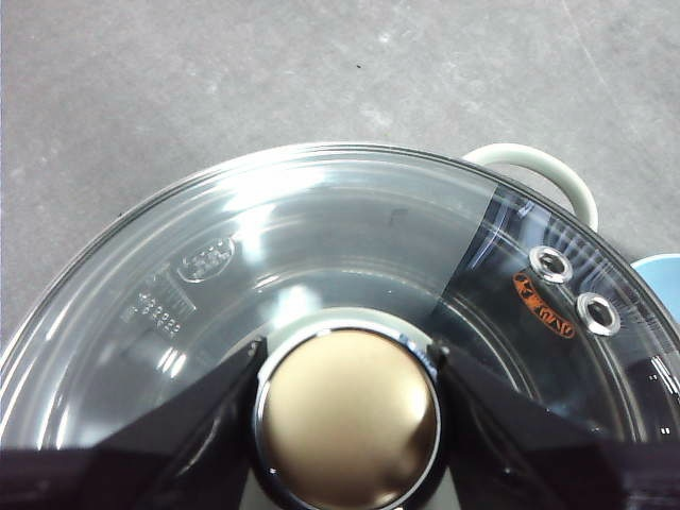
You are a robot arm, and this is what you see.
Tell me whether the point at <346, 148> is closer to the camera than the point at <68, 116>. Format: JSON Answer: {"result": true}
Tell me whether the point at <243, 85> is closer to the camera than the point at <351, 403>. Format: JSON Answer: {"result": false}
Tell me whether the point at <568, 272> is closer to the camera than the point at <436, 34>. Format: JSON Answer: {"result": true}
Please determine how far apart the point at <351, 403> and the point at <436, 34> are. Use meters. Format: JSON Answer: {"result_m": 0.397}
